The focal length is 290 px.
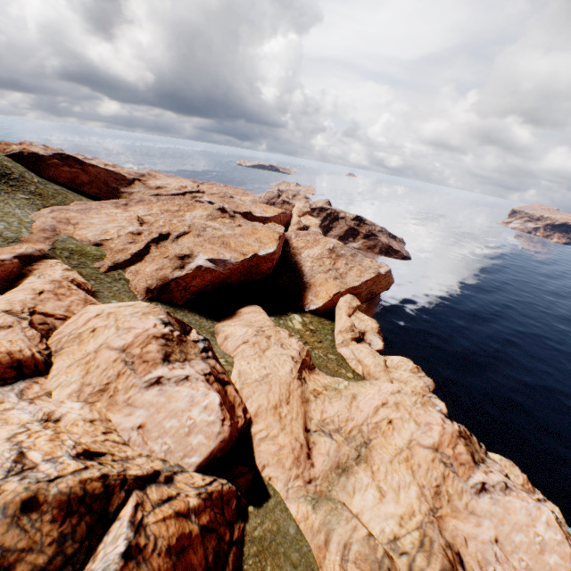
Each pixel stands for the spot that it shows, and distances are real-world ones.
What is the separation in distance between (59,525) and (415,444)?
75.4 ft

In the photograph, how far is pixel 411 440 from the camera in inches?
917

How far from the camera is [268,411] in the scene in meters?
24.0

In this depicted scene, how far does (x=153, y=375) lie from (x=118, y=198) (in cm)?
6294

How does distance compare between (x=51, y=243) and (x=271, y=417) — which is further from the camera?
(x=51, y=243)

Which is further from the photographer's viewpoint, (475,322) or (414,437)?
(475,322)

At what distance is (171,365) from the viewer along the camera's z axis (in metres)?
21.4

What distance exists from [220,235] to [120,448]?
3969cm

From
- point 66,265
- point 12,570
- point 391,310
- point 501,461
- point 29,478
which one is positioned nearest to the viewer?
point 12,570

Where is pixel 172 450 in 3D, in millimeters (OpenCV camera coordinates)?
(-7122, 10387, 18016)

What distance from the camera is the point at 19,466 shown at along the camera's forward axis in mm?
11062

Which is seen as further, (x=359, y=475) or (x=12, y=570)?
(x=359, y=475)

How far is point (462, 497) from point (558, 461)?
2416cm

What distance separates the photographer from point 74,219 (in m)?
45.0

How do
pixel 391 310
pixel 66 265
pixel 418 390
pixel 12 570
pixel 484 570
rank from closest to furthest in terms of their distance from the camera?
pixel 12 570 < pixel 484 570 < pixel 66 265 < pixel 418 390 < pixel 391 310

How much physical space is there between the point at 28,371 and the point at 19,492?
12397 mm

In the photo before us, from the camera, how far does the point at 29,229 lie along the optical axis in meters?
37.8

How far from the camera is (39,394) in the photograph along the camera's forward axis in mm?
18453

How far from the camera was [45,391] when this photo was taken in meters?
18.9

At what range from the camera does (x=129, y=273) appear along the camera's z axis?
3831 cm

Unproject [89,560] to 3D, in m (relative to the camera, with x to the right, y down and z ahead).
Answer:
(-7.16, 10.07, 10.45)

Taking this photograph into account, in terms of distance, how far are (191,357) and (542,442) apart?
4457 cm

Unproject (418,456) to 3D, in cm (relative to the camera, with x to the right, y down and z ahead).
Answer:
(1055, 1351, 2258)
